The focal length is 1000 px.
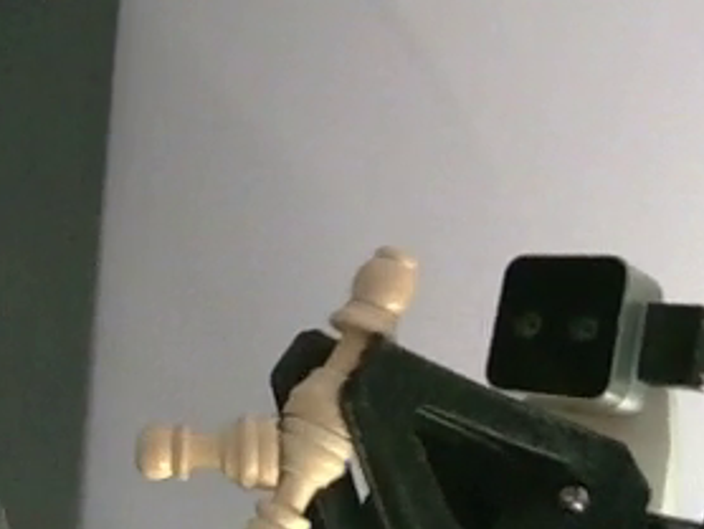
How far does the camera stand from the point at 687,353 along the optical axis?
0.271 metres

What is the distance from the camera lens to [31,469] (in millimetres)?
548

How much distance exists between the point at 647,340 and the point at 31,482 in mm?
388

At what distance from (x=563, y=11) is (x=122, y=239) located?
1.099ft

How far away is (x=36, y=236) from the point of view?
524mm

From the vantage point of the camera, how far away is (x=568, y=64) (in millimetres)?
647

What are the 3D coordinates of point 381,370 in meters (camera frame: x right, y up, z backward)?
(0.006, -0.021, -0.203)

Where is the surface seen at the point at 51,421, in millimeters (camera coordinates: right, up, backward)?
(-171, -89, -569)

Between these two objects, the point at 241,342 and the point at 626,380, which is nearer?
the point at 626,380

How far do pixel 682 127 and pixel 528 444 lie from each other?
47.0cm

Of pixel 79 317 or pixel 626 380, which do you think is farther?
pixel 79 317

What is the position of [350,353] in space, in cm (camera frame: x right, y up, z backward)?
(0.0, -1.8, -20.7)

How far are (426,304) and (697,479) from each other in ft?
0.669

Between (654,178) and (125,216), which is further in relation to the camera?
(125,216)

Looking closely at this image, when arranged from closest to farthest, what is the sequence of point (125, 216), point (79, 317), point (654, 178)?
point (79, 317) < point (654, 178) < point (125, 216)

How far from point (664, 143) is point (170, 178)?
1.084 feet

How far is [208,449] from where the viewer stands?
201mm

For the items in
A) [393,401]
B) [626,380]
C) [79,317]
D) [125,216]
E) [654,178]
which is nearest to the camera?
[393,401]

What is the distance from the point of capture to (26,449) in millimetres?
538

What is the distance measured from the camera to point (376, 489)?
20.5cm

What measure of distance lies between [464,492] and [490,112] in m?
0.443

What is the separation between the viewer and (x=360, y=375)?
201 mm

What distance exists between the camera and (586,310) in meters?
0.283
